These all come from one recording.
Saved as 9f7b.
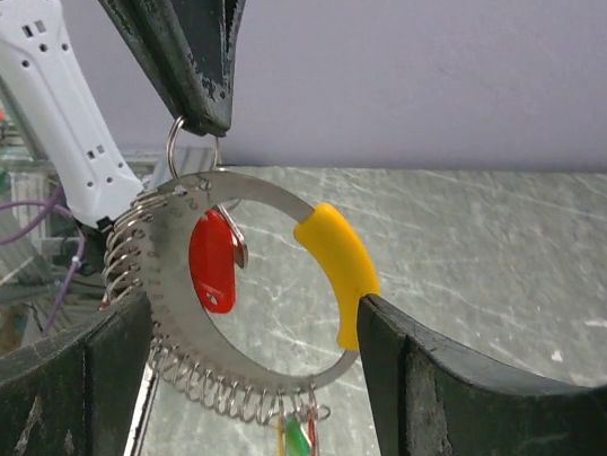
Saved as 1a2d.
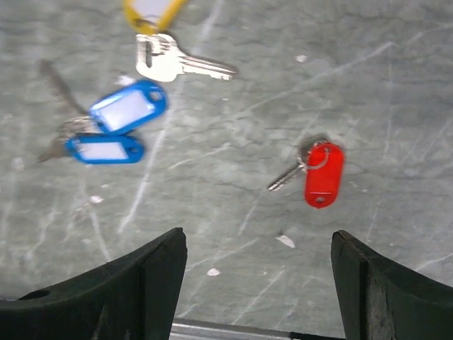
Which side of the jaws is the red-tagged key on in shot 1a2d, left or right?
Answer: right
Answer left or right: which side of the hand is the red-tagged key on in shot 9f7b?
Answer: left
